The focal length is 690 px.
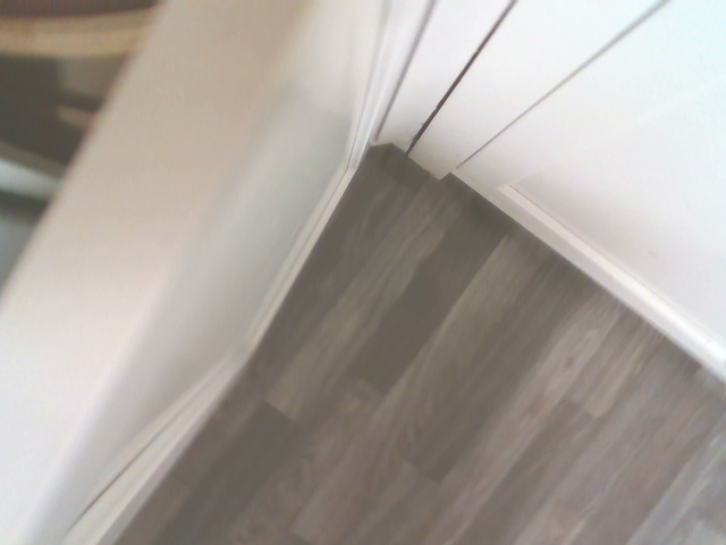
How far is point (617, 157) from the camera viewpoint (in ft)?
1.646

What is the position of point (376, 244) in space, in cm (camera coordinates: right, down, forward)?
(1.5, -2.8, 87.8)

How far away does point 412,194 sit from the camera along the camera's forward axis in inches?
34.57

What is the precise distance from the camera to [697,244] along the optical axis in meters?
0.558

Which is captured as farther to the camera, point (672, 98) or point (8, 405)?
point (672, 98)

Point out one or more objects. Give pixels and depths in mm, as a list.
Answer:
- blurred white door [170, 283]: 104 mm

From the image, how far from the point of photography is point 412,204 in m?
0.879

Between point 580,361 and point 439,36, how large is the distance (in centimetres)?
56.1

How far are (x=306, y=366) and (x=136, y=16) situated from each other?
0.533 metres

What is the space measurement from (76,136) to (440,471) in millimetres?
592

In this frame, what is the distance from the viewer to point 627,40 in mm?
362

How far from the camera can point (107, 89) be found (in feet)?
2.395

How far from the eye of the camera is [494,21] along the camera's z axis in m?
0.428

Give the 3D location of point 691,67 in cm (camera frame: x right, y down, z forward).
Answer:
(16.5, -10.1, 35.1)

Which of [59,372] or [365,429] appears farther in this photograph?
[365,429]

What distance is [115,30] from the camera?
430 mm

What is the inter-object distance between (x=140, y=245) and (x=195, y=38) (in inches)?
1.23
